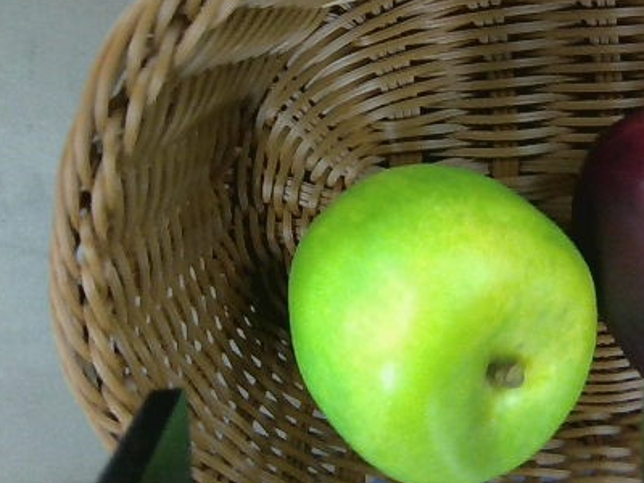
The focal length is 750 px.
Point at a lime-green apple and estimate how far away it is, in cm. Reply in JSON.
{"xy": [393, 251], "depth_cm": 18.9}
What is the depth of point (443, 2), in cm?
23.0
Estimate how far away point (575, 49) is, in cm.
23.5
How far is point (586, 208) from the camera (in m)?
0.214
